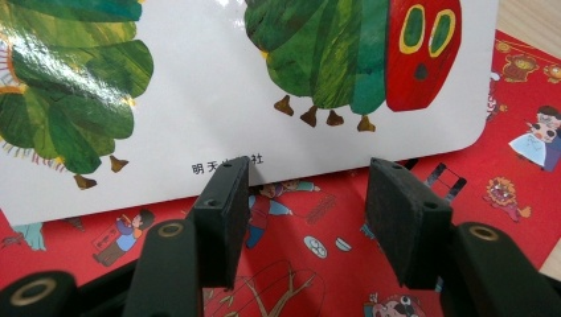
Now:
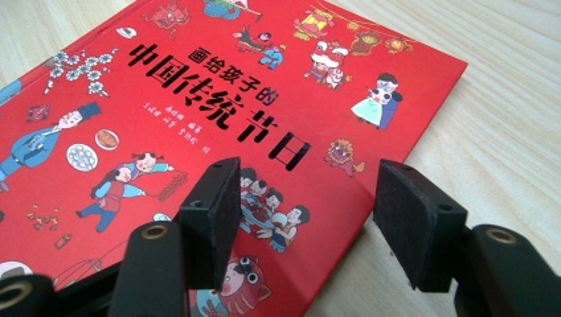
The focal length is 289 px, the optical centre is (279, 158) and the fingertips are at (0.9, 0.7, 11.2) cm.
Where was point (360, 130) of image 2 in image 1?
[522, 169]
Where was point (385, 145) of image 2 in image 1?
[553, 191]
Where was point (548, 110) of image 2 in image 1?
out of view
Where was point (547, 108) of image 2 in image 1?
out of view
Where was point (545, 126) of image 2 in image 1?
out of view
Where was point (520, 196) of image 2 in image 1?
out of view
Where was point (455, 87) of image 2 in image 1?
out of view
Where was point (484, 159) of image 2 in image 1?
out of view
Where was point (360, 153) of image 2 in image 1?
[524, 196]
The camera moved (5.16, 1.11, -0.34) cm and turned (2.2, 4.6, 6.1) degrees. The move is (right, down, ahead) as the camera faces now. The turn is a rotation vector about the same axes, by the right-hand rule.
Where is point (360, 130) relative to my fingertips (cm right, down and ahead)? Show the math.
In image 1: (522, 169)
Lens distortion: small
With the camera's turn undone = (522, 169) rotated by (-2.2, -4.6, -6.1) degrees = (485, 156)
Parallax in x = 485 − 360 = 125 px
Pixels from centre = 485 − 279 = 206 px
Depth = (focal length × move right − pixels from centre × move ahead) / parallax = (289 × 5.16 − 206 × (-0.34)) / 125 = (1491.24 − (-70.04)) / 125 = 1561.28 / 125 = 12.5 cm
Right of the camera = (x − centre x) × depth / focal length = (360 − 279) × 12.5 / 289 = 3.5 cm
Down from the camera = (y − centre y) × depth / focal length = (130 − 158) × 12.5 / 289 = -1.2 cm
Offset = (right, down, depth) − fingertips = (3.5, -1.2, 12.5) − (0.9, 0.7, 11.2) = (2.6, -1.9, 1.3) cm
Between the fingers? no
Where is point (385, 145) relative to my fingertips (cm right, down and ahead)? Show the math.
In image 1: (553, 191)
Lens distortion: small
With the camera's turn undone = (553, 191) rotated by (-2.2, -4.6, -6.1) degrees = (515, 173)
Parallax in x = 515 − 385 = 130 px
Pixels from centre = 515 − 279 = 236 px
Depth = (focal length × move right − pixels from centre × move ahead) / parallax = (289 × 5.16 − 236 × (-0.34)) / 130 = (1491.24 − (-80.24)) / 130 = 1571.48 / 130 = 12.1 cm
Right of the camera = (x − centre x) × depth / focal length = (385 − 279) × 12.1 / 289 = 4.4 cm
Down from the camera = (y − centre y) × depth / focal length = (145 − 158) × 12.1 / 289 = -0.5 cm
Offset = (right, down, depth) − fingertips = (4.4, -0.5, 12.1) − (0.9, 0.7, 11.2) = (3.5, -1.2, 0.9) cm
Between the fingers? maybe
